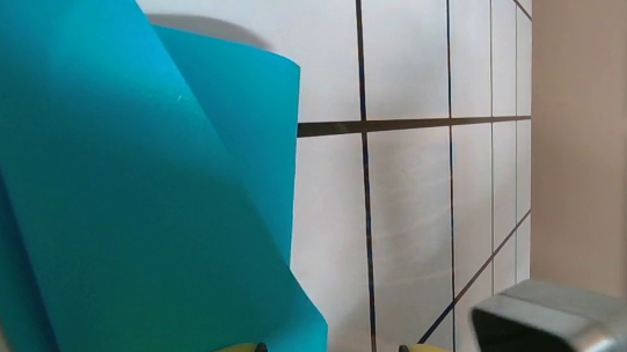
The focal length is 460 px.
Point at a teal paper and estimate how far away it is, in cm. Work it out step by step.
Position in the image: (161, 270)
Opposite edges: (22, 231), (232, 161)
Apparent size = √((232 - 22)² + (231 - 161)²) = 221 px
Real size ≈ 3.3 cm
Distance = focal length · real size / apparent size = 460 · 3.3 / 221 = 6.9 cm
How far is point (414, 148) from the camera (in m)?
0.198
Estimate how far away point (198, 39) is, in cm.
8.4
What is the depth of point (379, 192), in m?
0.169
